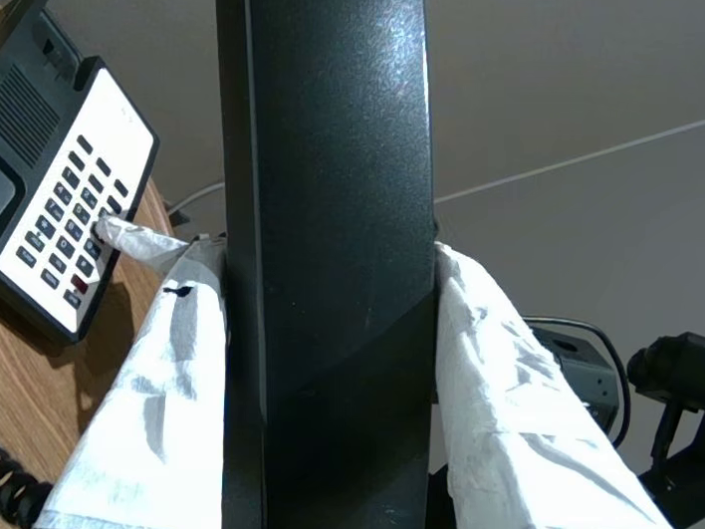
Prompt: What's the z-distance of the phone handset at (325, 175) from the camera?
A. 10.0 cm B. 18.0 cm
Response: A

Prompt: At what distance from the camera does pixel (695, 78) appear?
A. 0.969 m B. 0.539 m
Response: A

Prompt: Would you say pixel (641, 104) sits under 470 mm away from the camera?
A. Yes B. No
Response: B

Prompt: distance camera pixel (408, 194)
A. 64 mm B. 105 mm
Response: B

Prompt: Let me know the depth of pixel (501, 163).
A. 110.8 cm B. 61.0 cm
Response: A

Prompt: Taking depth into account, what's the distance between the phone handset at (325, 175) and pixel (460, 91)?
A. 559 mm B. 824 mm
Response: B

